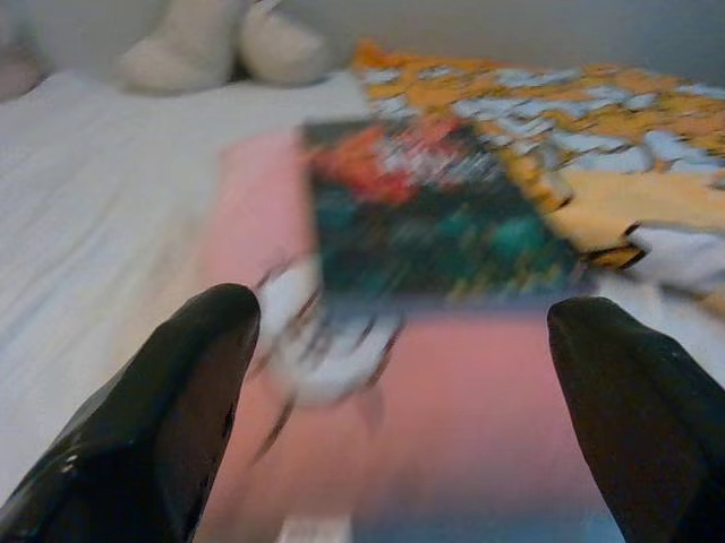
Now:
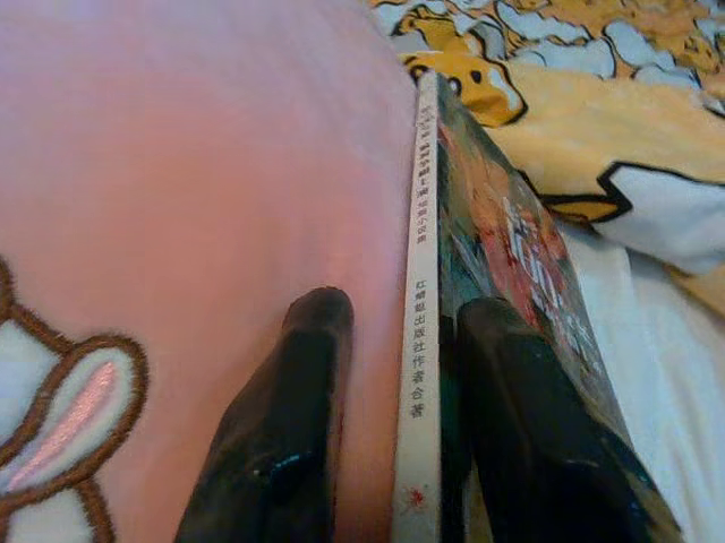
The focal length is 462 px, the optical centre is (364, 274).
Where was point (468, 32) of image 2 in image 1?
[529, 152]
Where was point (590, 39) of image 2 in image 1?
[631, 145]
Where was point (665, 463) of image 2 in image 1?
hidden
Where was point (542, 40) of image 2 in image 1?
[589, 151]
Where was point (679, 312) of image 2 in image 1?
[700, 322]
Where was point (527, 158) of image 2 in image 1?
[573, 228]
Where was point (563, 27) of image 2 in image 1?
[607, 140]
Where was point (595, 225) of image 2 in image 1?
[627, 267]
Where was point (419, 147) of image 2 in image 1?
hidden
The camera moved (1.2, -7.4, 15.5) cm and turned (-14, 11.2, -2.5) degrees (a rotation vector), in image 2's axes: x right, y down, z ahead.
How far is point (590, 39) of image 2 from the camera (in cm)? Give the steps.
In image 1: (631, 145)
Lens distortion: small
Without the rotation = (631, 145) rotated by (14, -11.2, 2.5) degrees = (548, 41)
Shift in x = 548 − 590 = -42 px
Pixels from centre = 548 − 364 = 184 px
Depth = (focal length × move right − pixels from centre × move ahead) ÷ shift = (462 × 1.2 − 184 × 15.5) ÷ (-42) = (554.4 − 2852) ÷ (-42) = -2297.6 ÷ (-42) = 54.7 cm
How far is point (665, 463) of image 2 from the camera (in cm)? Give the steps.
In image 1: hidden, so can't triangulate
Depth ≈ 22.1 cm
